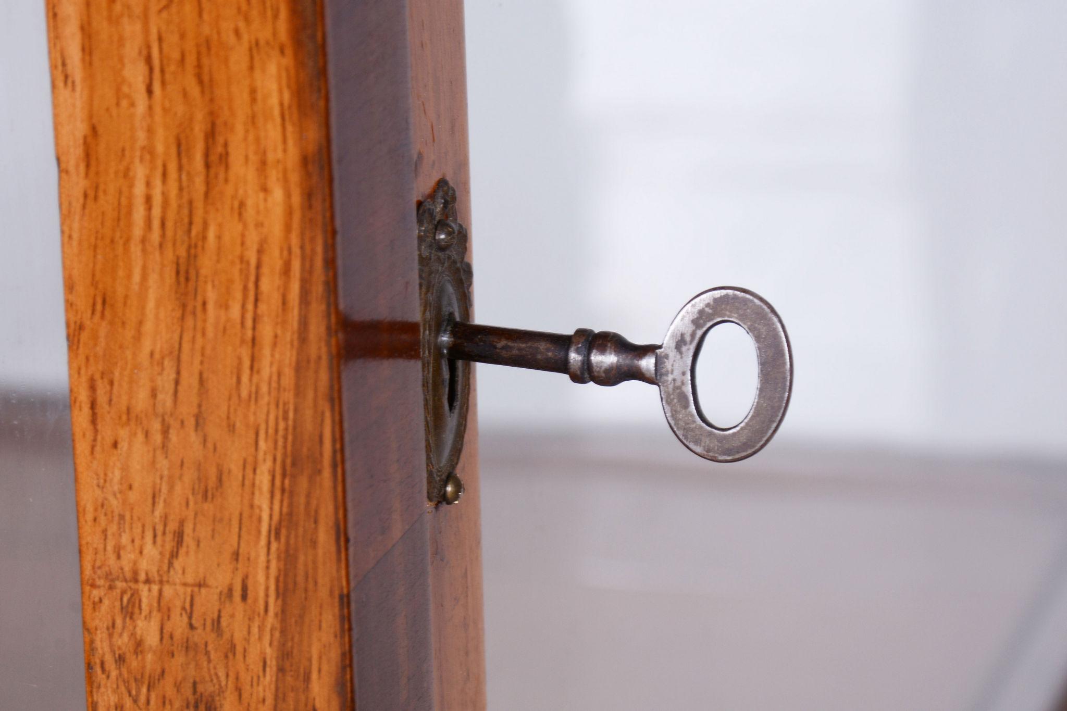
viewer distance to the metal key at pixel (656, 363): 22.7 cm
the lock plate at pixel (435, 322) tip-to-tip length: 4.8 cm
